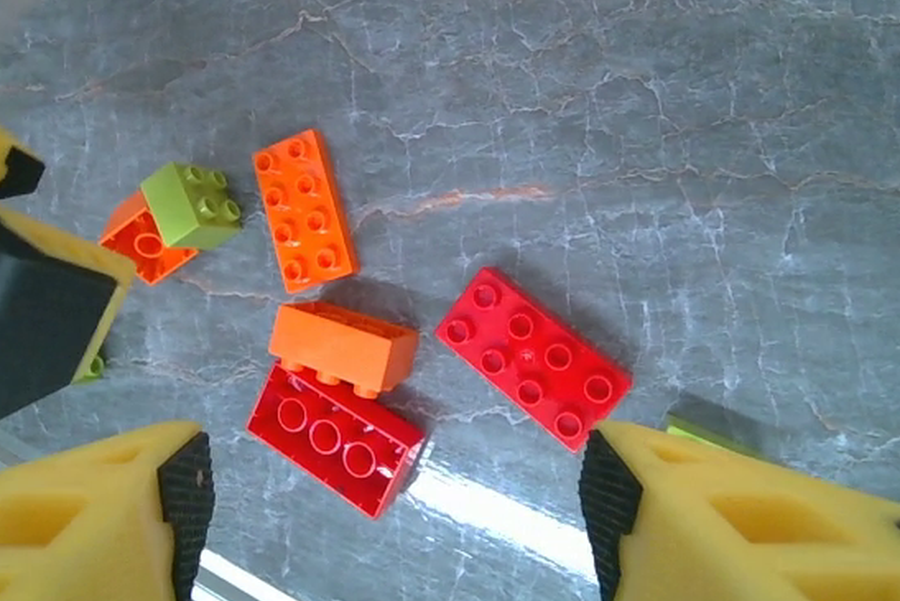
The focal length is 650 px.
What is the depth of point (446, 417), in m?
0.251
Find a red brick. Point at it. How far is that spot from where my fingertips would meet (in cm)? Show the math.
Where the fingertips would meet: pixel (395, 450), depth ≈ 9.3 cm
Red brick: pixel (334, 437), depth ≈ 24.7 cm
Ahead = object depth - fingertip depth = 24.7 - 9.3 = 15.4 cm
Right of the fingertips ≈ -2.3 cm
Down from the fingertips ≈ 5.3 cm
Straight-line distance = sqrt(ahead^2 + right^2 + down^2) = sqrt(15.4^2 + (-2.3)^2 + 5.3^2) = 16.4 cm
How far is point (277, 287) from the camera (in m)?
0.282
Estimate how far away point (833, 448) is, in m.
0.204
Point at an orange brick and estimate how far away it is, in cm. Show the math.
Location: (341, 343)
Edges: (274, 329), (410, 369)
Span in the image = sqrt((410 - 274)^2 + (369 - 329)^2) = 142 px
True span ≈ 5.4 cm
Distance = focal length * true span / span in the image = 650 * 5.4 / 142 = 24.7 cm
